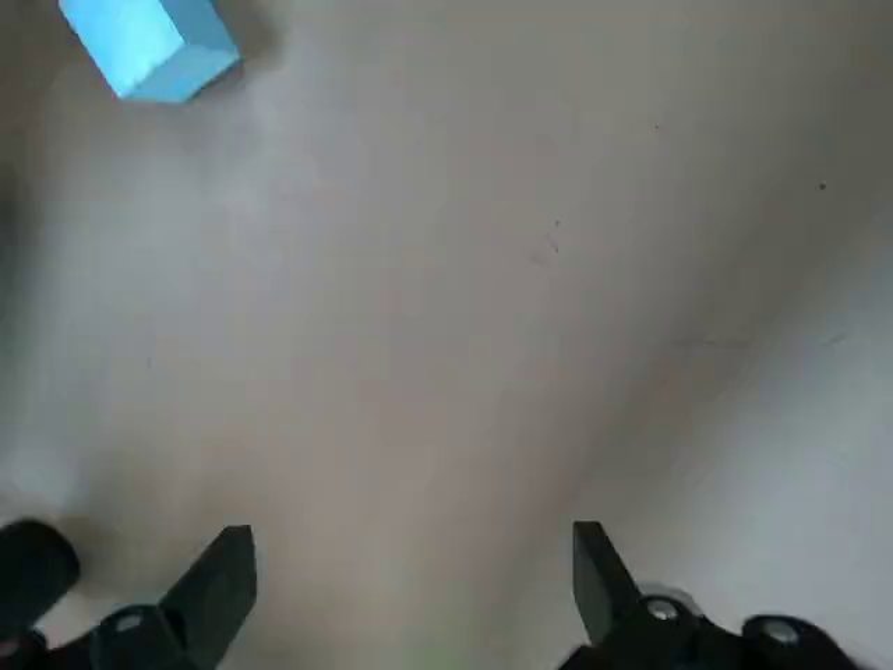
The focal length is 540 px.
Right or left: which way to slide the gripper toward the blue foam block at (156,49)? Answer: Left.
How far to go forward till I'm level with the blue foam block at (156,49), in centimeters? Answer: About 17.9 cm.
